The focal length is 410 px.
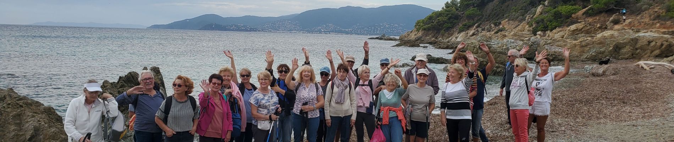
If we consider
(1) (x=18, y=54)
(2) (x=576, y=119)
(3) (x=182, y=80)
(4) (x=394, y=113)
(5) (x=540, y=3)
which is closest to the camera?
(3) (x=182, y=80)

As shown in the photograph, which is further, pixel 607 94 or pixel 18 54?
pixel 18 54

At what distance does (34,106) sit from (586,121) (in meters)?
11.9

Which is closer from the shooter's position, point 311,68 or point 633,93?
point 311,68

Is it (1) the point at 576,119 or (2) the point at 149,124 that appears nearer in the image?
(2) the point at 149,124

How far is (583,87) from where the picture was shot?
15359 millimetres

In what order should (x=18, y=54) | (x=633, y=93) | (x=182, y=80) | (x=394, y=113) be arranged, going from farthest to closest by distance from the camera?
(x=18, y=54) → (x=633, y=93) → (x=394, y=113) → (x=182, y=80)

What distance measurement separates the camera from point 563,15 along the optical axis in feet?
163

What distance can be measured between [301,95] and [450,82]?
2.31 meters

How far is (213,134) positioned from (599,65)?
1111 inches

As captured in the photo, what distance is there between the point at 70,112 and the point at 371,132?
14.1 feet

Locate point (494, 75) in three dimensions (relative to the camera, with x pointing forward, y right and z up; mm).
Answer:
(25562, 9849, -278)

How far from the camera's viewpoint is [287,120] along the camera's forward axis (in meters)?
6.40

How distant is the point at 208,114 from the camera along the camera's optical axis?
547 centimetres

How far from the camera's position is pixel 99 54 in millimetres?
40406

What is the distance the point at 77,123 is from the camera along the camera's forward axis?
5156mm

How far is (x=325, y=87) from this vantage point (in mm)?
6637

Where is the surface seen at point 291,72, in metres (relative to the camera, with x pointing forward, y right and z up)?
(6.20, -0.69, -0.02)

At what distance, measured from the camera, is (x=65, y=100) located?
16.3m

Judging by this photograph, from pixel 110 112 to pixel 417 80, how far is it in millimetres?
4528

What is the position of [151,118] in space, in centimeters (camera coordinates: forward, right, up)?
(557, -253, -64)

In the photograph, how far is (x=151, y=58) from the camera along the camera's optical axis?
38.9 m

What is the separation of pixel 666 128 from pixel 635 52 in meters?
25.2
